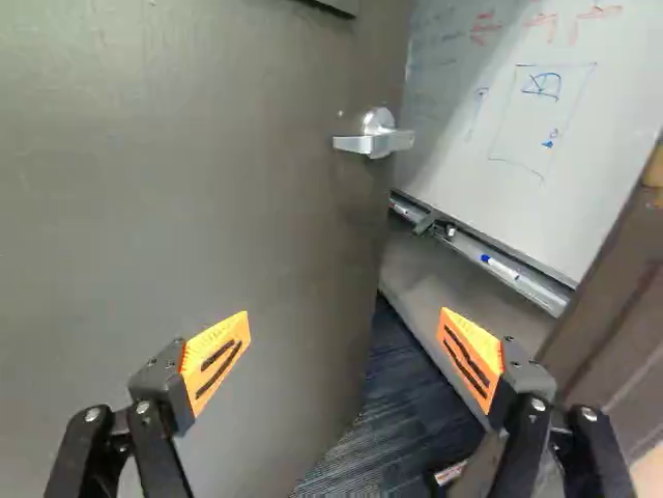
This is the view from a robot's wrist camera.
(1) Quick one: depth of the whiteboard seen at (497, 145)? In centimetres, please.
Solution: 68.6 centimetres
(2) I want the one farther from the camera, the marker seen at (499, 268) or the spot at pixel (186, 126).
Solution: the marker seen at (499, 268)
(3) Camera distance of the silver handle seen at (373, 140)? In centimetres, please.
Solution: 35.2 centimetres
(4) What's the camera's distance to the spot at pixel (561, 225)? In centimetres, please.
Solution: 57.2 centimetres
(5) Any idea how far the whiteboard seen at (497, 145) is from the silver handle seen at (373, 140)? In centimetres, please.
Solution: 53.3 centimetres
